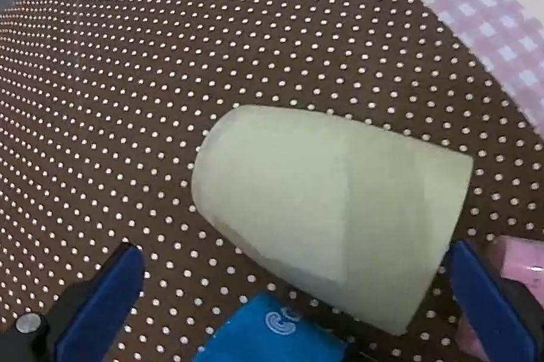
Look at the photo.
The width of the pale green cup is 2.7 in.
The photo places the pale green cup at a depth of 4.8 in.
